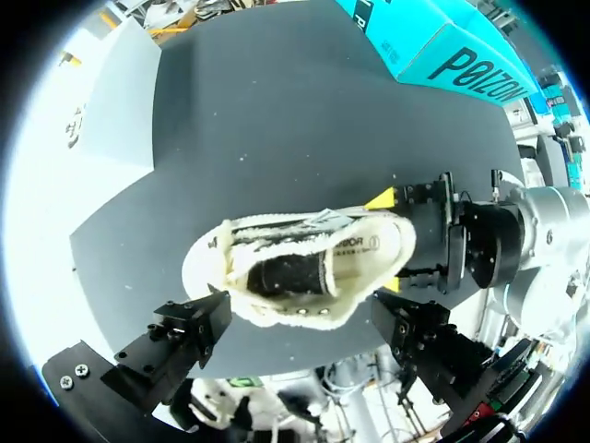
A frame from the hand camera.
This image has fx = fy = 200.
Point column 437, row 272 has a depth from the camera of 17.5 cm.
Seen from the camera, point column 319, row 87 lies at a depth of 21.4 cm.
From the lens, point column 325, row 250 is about 15.7 cm away.
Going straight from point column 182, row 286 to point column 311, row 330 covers 19.0 cm.
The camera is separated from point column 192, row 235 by 22.5 cm.
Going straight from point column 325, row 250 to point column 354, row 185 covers 10.9 cm.
